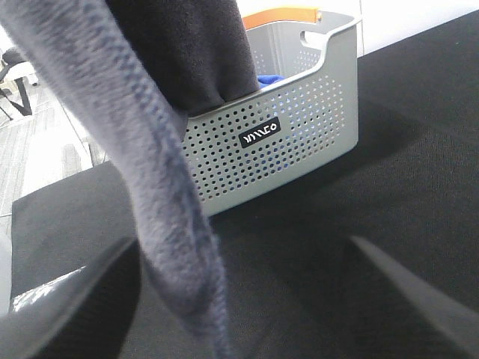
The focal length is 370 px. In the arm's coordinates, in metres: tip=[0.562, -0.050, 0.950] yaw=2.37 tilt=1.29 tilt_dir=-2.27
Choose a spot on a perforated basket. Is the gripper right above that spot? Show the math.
Perforated basket: at (285, 134)
Spot straight below the gripper: below the picture
Gap right in the picture ≈ 0.029 m
Gap up in the picture ≈ 0.333 m
Picture right, in the arm's axes = (cos(yaw), sin(yaw)) = (cos(2.37), sin(2.37)) = (-0.717, 0.697)
Picture up, in the arm's axes = (-sin(yaw), cos(yaw)) = (-0.697, -0.717)
Move = gap right × picture right + gap up × picture up = 0.029 × (-0.717, 0.697) + 0.333 × (-0.697, -0.717) = (-0.253, -0.219) m
New position = tip + move = (0.562, -0.050) + (-0.253, -0.219) = (0.309, -0.269) m
Distance to move = √((-0.253)² + (-0.219)²) = 0.335 m
Lined up (within 0.02 m)? 0.335 ≥ 0.02, so no
